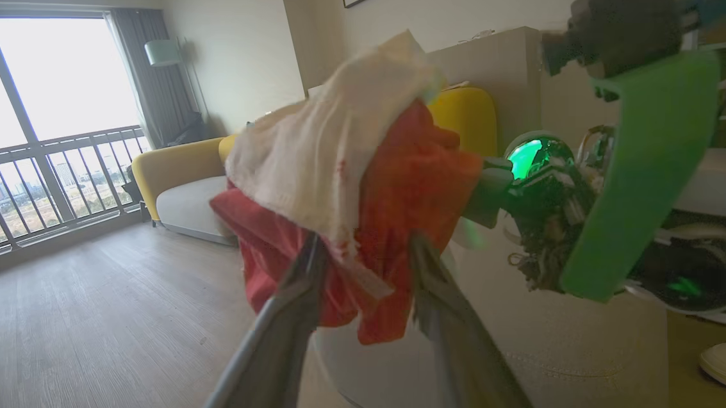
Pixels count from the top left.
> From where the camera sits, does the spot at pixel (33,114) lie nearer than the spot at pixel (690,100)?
no
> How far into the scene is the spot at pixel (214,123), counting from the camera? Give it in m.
about 3.16 m
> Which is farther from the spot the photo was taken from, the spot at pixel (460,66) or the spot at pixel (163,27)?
the spot at pixel (163,27)
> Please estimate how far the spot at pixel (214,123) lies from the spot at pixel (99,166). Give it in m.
about 1.12 m
